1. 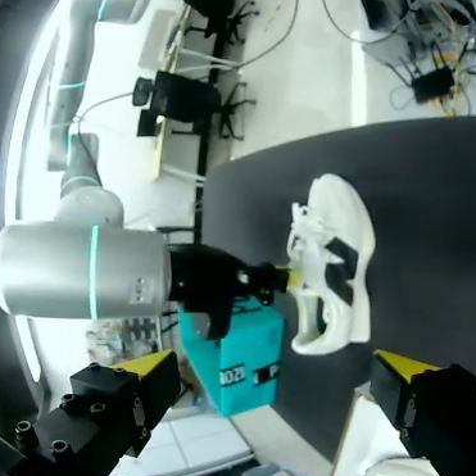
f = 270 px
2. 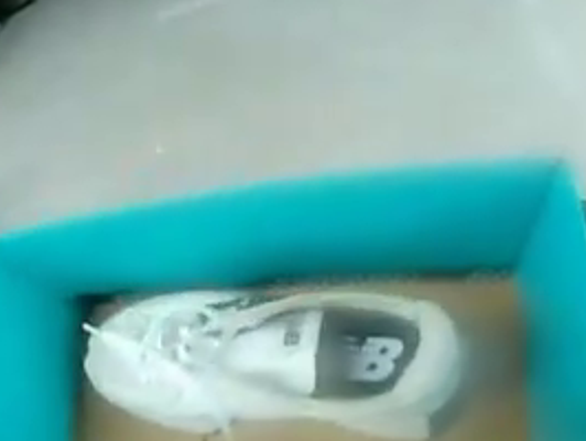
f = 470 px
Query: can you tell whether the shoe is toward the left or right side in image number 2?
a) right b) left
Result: b) left
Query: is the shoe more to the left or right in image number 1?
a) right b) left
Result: a) right
